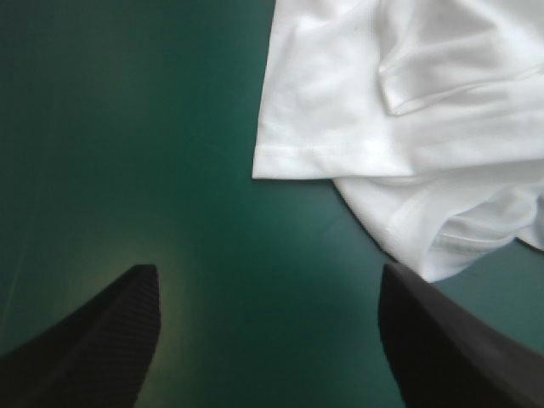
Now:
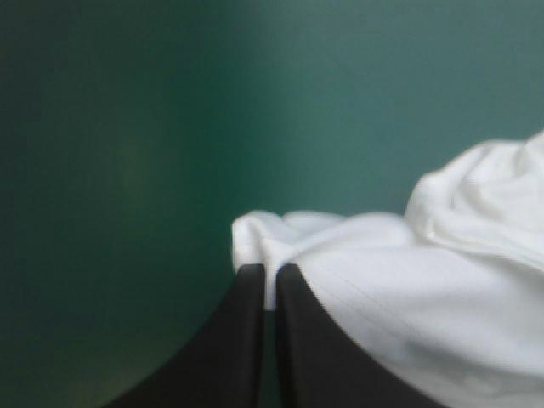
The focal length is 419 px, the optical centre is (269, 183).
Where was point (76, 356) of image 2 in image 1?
[23, 138]
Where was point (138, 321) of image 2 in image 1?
[92, 101]
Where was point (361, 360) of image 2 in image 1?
on the gripper
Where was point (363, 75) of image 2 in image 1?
out of view
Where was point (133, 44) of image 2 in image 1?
out of view
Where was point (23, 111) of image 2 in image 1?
out of view
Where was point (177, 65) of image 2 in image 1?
out of view
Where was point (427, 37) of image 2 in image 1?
out of view
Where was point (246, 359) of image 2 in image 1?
on the gripper
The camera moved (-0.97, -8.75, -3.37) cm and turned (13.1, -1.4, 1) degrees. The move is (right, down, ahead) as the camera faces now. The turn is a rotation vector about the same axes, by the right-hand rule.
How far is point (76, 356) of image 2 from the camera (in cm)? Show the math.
Same point in image 1: (23, 138)
Lens distortion: small
With the camera's turn undone = (23, 138) rotated by (-13.1, 1.4, -1) degrees = (36, 238)
Disparity in y = 238 - 356 = -118 px
Pixels from centre = 238 - 183 = 55 px
Depth = (focal length × move down - pixels from centre × move ahead) / disparity = (419 × (-8.75) - 55 × (-3.37)) / (-118) = (-3666.25 - (-185.35)) / (-118) = -3480.9 / (-118) = 29.5 cm
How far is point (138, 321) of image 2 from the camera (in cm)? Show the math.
Same point in image 1: (92, 101)
Lens distortion: small
With the camera's turn undone = (92, 101) rotated by (-13.1, 1.4, -1) degrees = (106, 201)
Disparity in y = 201 - 321 = -120 px
Pixels from centre = 201 - 183 = 18 px
Depth = (focal length × move down - pixels from centre × move ahead) / disparity = (419 × (-8.75) - 18 × (-3.37)) / (-120) = (-3666.25 - (-60.66)) / (-120) = -3605.59 / (-120) = 30.0 cm
